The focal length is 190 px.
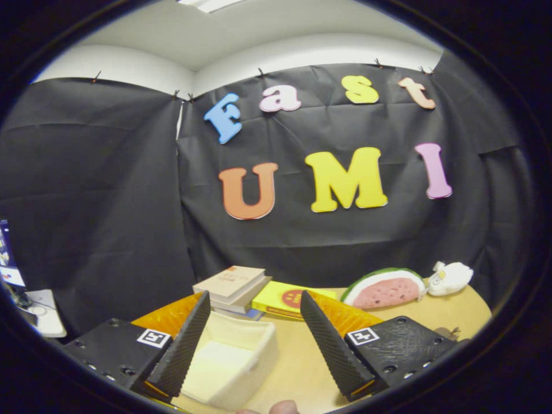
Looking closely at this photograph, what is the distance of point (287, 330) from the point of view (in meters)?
0.428

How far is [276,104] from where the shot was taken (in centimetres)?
88.9

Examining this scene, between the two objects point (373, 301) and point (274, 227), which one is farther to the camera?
point (274, 227)

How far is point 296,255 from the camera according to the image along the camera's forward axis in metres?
0.872

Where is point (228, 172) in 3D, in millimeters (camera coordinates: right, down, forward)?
(-261, -220, 993)

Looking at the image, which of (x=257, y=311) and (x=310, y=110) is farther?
(x=310, y=110)

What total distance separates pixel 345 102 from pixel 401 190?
582mm

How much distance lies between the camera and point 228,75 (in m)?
1.009

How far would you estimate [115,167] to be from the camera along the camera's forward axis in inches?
26.80

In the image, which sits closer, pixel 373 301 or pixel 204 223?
pixel 373 301

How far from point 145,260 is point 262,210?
732 mm

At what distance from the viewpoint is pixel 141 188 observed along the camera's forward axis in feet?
2.716

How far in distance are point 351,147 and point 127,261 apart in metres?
1.321

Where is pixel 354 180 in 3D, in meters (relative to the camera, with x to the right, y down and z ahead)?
(0.365, -0.142, 0.797)

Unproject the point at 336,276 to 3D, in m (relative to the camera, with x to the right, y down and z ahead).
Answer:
(0.300, 0.382, 0.803)

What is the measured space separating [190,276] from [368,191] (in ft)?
3.816

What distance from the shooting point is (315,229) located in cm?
84.8

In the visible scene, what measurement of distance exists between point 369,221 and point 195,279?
109.7 cm

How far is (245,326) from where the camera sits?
301 mm

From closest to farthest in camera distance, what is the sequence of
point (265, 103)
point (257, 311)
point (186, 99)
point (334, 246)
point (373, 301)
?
point (373, 301) → point (257, 311) → point (334, 246) → point (265, 103) → point (186, 99)

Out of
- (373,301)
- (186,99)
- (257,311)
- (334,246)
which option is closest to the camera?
(373,301)

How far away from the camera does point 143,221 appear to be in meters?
0.823

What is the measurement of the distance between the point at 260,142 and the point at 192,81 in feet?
3.544
